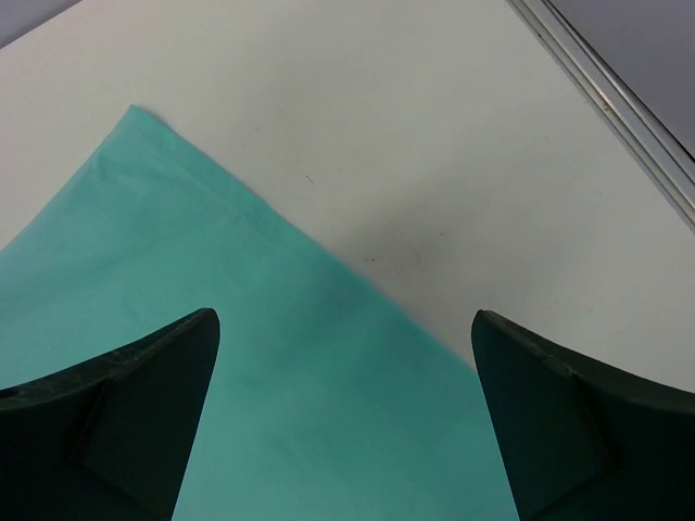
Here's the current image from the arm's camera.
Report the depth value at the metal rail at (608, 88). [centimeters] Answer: The estimated depth of the metal rail at (608, 88) from the camera is 28.6 cm.
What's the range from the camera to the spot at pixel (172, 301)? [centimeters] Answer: From the lens, the spot at pixel (172, 301) is about 24.8 cm away.
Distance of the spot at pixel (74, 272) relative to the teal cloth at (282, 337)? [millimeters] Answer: The straight-line distance between the teal cloth at (282, 337) and the spot at pixel (74, 272) is 127 mm.
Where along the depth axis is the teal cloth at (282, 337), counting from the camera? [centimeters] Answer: The teal cloth at (282, 337) is at a depth of 24.9 cm.
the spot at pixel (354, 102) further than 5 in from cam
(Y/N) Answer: Y
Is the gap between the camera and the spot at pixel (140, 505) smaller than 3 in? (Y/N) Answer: N
